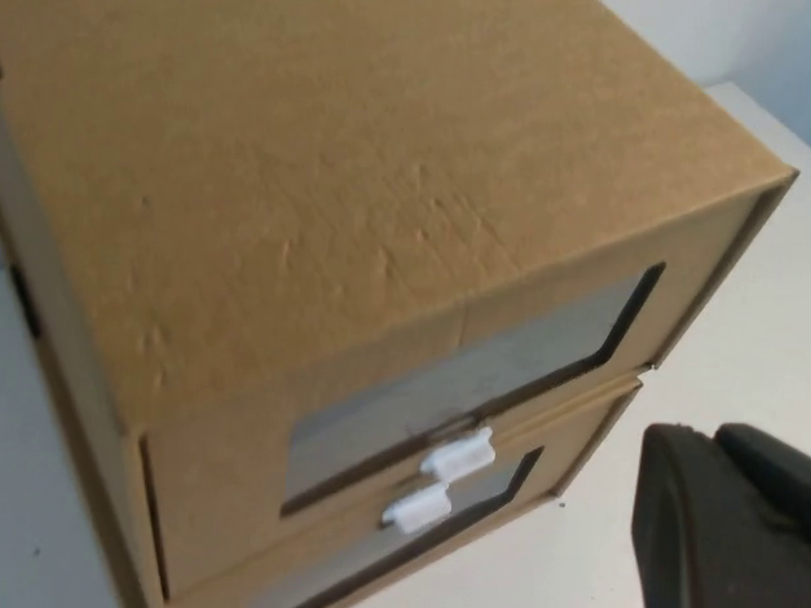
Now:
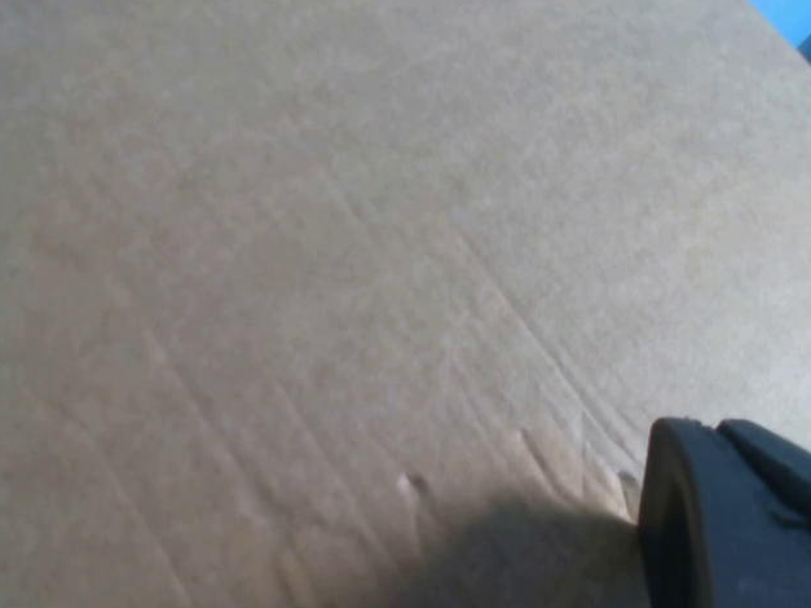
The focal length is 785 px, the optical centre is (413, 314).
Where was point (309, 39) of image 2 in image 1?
out of view
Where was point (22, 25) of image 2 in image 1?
out of view
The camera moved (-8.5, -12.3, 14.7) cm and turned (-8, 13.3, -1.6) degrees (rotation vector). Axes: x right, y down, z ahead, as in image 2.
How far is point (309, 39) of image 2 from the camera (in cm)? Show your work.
In image 1: out of view, so can't triangulate
Depth ≈ 11.0 cm
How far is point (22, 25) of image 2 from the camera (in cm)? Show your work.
In image 1: out of view, so can't triangulate
Depth ≈ 9.2 cm
